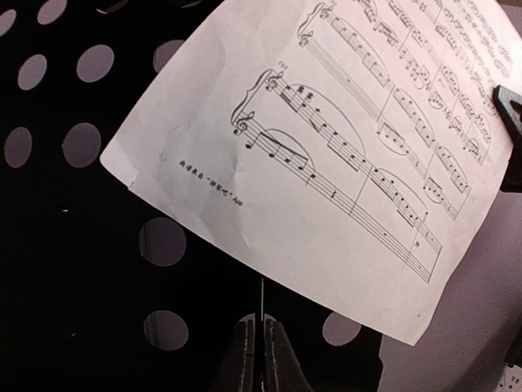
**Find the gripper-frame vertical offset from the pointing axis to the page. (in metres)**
0.053 up

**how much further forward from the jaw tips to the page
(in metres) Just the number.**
0.067

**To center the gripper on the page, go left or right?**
right

